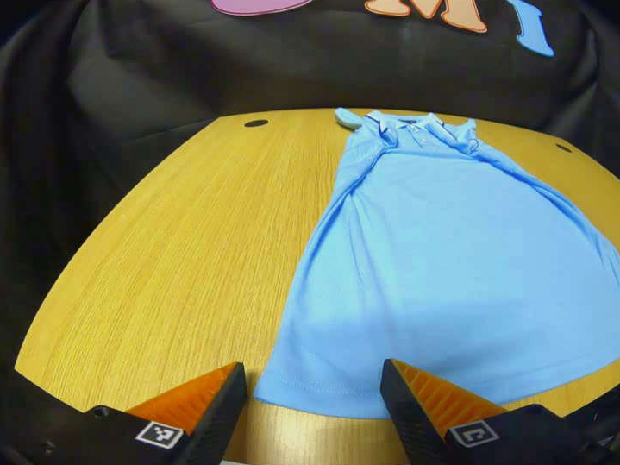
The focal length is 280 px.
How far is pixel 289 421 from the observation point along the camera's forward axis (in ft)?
0.37

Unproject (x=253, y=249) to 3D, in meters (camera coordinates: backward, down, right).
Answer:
(-0.225, 0.016, -0.047)

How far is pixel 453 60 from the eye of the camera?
1.620ft

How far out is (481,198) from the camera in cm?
26.2

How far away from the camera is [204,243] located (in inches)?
9.28

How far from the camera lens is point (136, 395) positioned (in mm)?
118

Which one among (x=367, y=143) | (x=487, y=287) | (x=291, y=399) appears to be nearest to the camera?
(x=291, y=399)

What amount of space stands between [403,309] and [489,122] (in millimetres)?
736

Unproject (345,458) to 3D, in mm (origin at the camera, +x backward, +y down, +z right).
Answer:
(-92, 127, 17)

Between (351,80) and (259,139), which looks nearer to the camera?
(259,139)

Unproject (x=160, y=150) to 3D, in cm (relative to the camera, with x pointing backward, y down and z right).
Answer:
(-65.4, -26.5, -41.1)

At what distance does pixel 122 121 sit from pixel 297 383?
31.39 inches

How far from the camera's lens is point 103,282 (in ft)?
0.66

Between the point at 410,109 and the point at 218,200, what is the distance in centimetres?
59.4

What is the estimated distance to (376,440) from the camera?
0.327ft

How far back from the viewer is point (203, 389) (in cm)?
10.2

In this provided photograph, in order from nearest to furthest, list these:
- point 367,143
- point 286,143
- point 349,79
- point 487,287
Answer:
1. point 487,287
2. point 367,143
3. point 286,143
4. point 349,79

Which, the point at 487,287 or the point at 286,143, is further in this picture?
the point at 286,143

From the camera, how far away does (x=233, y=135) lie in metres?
0.52

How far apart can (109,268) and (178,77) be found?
1.988ft

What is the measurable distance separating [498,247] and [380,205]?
4.79 inches

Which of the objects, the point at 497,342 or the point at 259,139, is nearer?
the point at 497,342

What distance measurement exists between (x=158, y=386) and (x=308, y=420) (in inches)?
3.74
